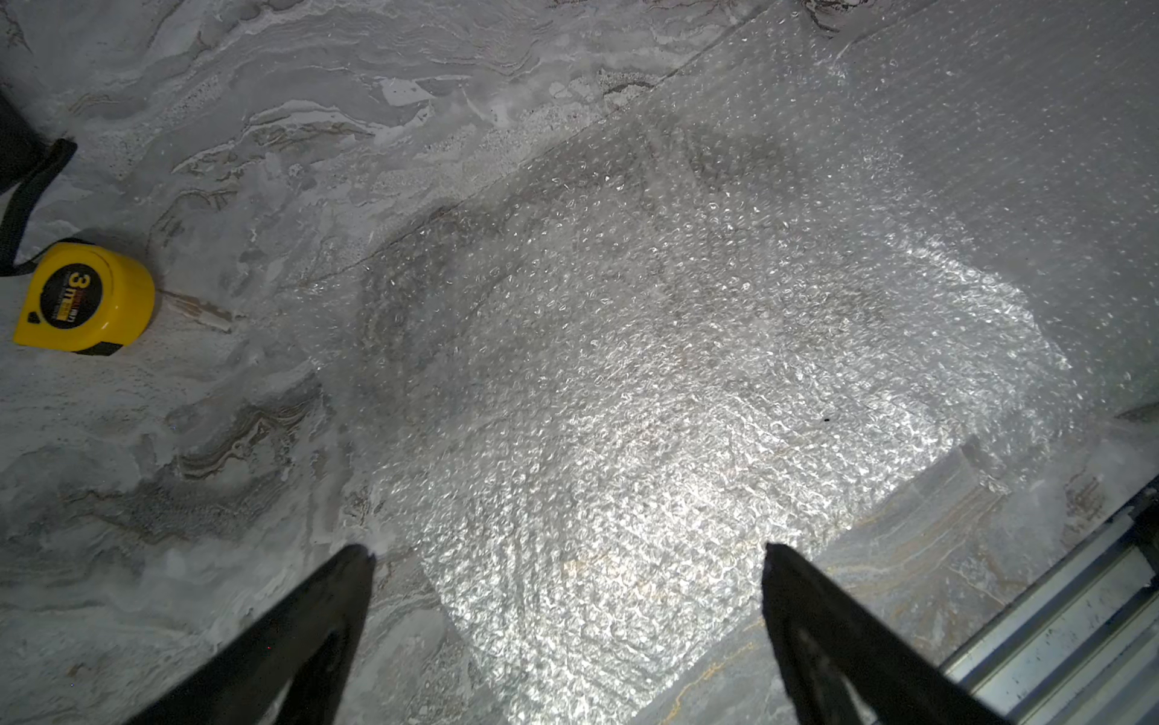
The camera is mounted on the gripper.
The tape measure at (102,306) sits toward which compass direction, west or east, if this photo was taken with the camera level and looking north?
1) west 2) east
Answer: 1
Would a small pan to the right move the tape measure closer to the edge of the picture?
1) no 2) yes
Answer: 2
